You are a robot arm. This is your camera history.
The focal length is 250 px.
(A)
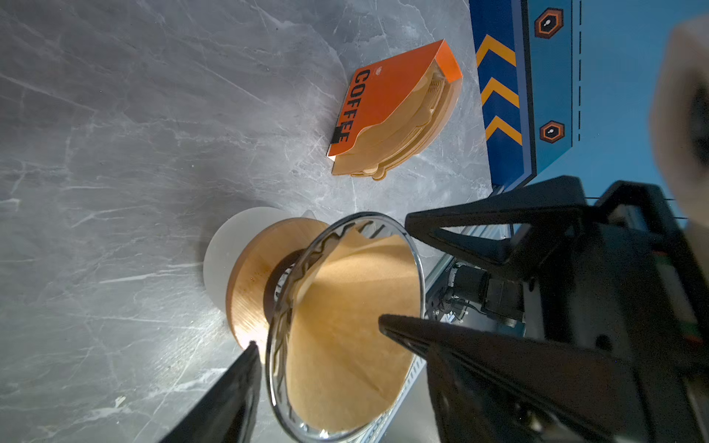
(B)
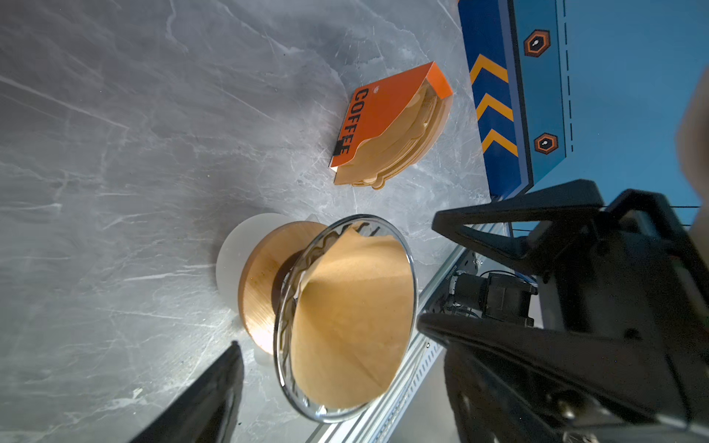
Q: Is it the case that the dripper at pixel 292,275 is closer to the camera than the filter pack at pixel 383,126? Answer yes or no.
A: yes
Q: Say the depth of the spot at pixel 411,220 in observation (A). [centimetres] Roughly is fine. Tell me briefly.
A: It's roughly 15 centimetres from the lens.
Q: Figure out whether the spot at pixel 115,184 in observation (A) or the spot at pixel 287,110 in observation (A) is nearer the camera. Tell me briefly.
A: It looks like the spot at pixel 115,184 in observation (A) is nearer.
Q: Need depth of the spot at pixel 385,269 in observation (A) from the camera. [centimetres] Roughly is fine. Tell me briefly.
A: The spot at pixel 385,269 in observation (A) sits about 16 centimetres away.
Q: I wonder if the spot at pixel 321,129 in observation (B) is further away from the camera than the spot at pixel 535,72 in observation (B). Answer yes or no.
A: no
